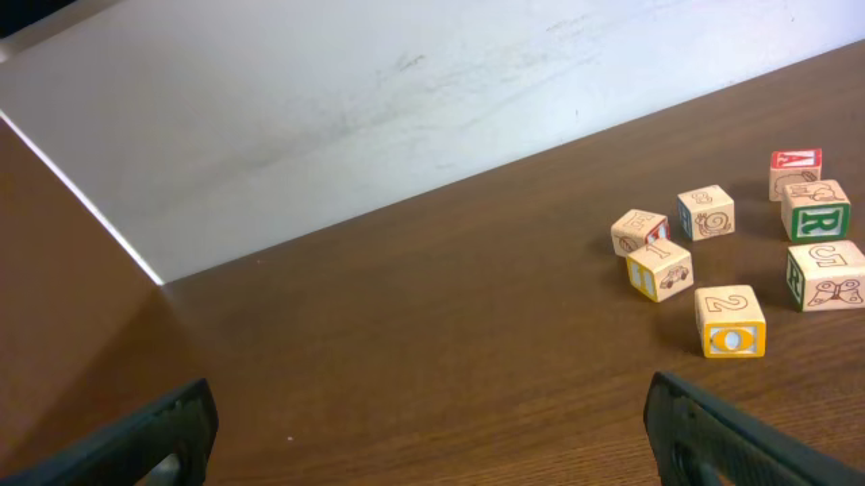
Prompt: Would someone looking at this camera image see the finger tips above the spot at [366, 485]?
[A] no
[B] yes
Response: B

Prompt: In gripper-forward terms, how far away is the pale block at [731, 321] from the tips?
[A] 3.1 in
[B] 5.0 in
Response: B

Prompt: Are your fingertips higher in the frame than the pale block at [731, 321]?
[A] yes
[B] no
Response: B

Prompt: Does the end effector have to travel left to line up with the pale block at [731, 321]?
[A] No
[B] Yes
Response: A

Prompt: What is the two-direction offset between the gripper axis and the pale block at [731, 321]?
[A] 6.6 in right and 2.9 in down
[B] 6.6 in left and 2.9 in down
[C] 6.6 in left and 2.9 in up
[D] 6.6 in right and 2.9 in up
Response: A

